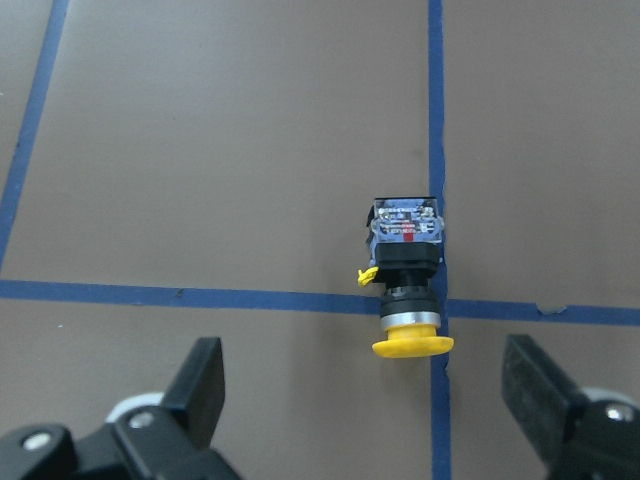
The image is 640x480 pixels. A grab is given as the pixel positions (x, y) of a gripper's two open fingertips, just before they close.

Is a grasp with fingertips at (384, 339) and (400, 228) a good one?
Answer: No

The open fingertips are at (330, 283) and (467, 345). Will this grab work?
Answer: Yes

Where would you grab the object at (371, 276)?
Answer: [[336, 282], [449, 281]]

